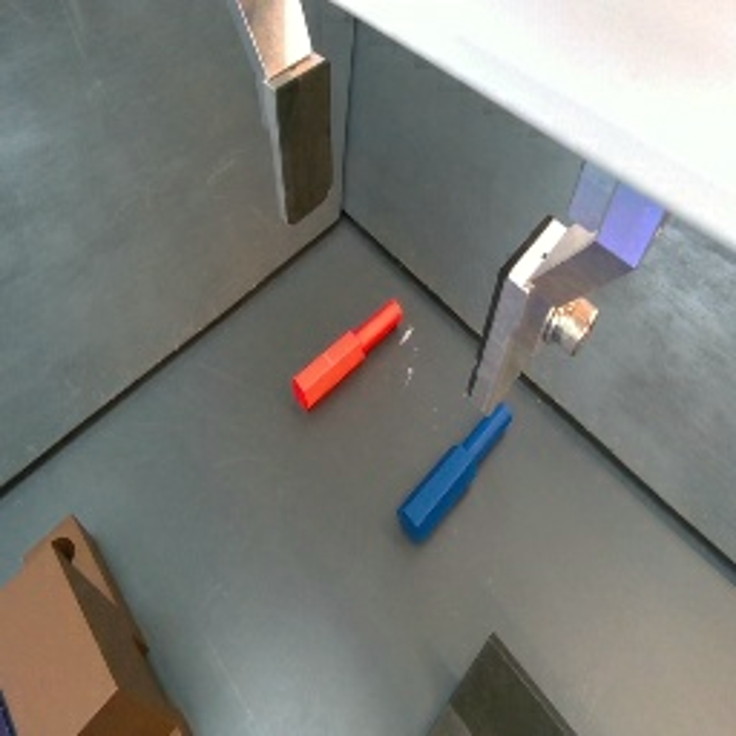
Q: Range to the red peg @ column 352, row 357 in cm? Digits only.
A: 34.3
Q: I need to know: is pixel column 303, row 81 nearer the camera than the blue peg @ column 452, row 472 is? Reply YES or NO.
A: YES.
Q: the camera and pixel column 102, row 173 more than 49 centimeters apart? Reply YES or NO.
A: NO.
Q: whether pixel column 303, row 153 is farther from the viewer than pixel column 38, row 539
Reply YES or NO.
A: NO.
Q: How far away does pixel column 688, row 521 sit from the point where this was shot in cm? Digits only.
A: 29.4
